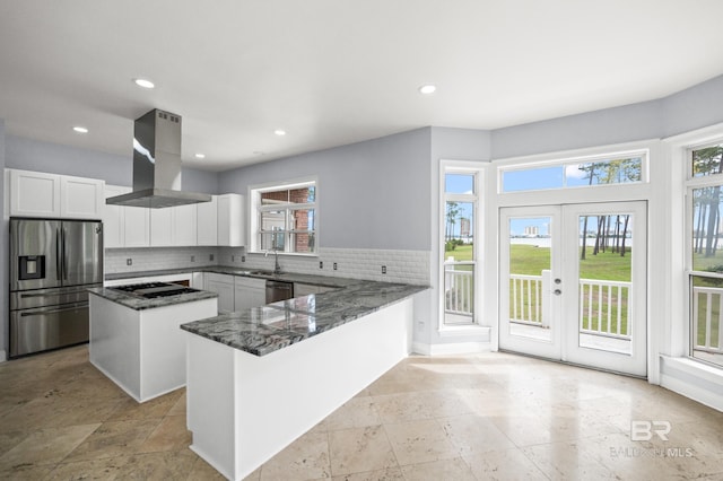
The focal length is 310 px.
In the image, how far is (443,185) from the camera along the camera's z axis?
3918 mm

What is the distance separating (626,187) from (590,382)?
6.76 feet

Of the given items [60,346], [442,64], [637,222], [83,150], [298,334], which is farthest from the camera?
[83,150]

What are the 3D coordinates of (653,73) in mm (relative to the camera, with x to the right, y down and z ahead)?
(2500, -1427, 2678)

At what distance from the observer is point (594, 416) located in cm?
258

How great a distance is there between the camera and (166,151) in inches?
134

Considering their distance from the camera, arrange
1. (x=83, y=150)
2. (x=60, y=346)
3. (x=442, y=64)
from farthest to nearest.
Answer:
(x=83, y=150), (x=60, y=346), (x=442, y=64)

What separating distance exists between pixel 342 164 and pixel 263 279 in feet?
7.18

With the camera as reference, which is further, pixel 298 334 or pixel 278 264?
pixel 278 264

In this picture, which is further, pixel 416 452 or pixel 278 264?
pixel 278 264

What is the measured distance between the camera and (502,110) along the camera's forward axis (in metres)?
3.43

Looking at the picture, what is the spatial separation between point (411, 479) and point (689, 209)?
11.7 ft

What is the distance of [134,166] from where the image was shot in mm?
3551

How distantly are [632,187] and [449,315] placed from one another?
97.6 inches

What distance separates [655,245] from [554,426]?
2.14 metres

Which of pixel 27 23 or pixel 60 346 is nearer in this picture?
pixel 27 23

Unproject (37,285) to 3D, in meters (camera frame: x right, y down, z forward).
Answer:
(-4.03, 0.56, 3.90)

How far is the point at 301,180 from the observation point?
5.29 m

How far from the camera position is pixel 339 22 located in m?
2.02

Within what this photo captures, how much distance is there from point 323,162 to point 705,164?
439cm

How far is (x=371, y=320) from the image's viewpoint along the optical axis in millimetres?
3158

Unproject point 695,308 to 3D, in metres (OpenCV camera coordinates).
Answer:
(3.26, 0.67, 3.05)

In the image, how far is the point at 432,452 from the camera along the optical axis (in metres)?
2.17
